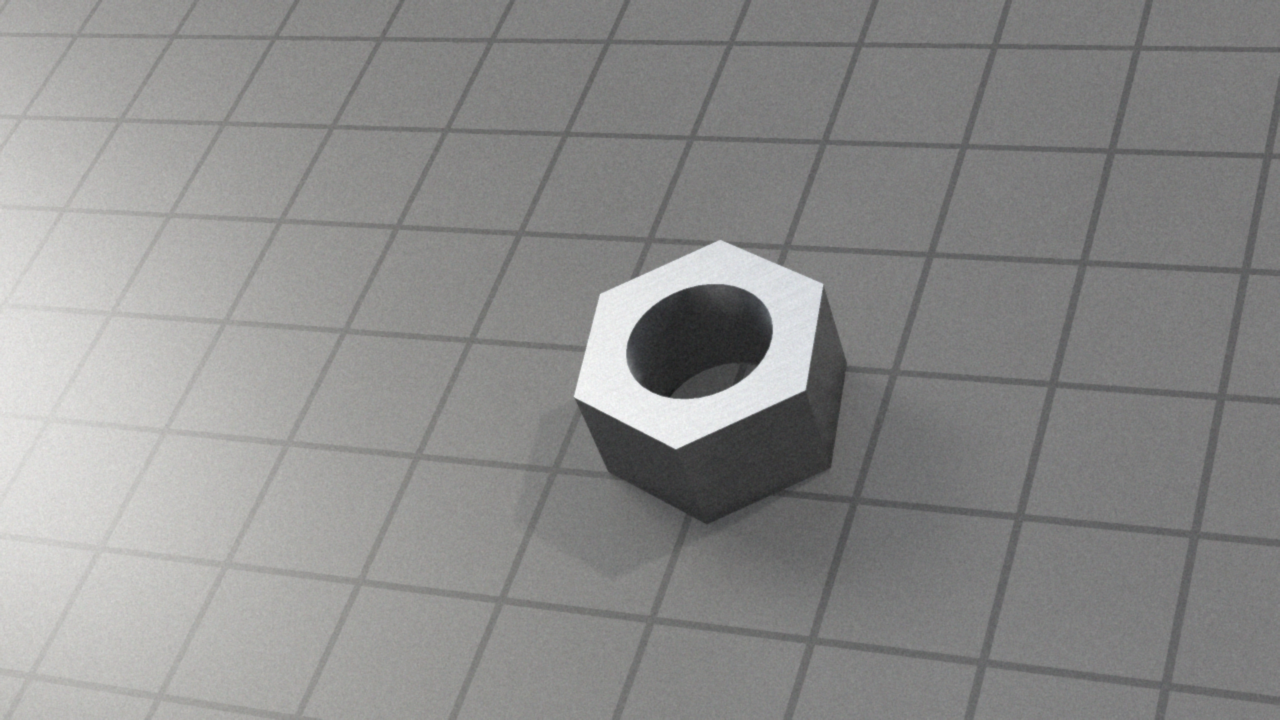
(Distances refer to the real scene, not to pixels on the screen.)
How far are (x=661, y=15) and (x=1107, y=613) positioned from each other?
0.570ft

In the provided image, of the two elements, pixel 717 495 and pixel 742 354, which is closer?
pixel 717 495

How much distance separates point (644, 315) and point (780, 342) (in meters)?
0.025

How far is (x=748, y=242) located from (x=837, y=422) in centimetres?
4.8

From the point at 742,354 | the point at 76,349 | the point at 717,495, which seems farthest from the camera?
the point at 76,349

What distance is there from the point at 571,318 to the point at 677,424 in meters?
0.057

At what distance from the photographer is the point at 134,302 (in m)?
0.420

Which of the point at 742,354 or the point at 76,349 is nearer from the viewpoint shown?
the point at 742,354

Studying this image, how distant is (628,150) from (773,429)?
0.308ft

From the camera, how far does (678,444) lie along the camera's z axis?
0.331 m

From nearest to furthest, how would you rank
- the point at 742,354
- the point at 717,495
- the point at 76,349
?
the point at 717,495, the point at 742,354, the point at 76,349

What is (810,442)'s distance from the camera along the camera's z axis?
340 mm

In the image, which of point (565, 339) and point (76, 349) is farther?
point (76, 349)

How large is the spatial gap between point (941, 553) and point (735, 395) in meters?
0.040

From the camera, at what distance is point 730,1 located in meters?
0.431

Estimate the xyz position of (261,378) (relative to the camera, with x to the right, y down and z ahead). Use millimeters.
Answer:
(-71, 3, 396)

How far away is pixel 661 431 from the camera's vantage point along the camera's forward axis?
334 mm

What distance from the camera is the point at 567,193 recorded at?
0.407m

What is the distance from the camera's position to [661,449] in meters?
0.335

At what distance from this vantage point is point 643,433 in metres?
0.335

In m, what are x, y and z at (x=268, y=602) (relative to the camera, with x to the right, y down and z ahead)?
(-0.063, 0.041, 0.360)

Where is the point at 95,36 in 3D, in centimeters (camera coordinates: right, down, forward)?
(-12.4, -7.4, 48.4)

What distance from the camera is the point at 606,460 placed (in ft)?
1.164
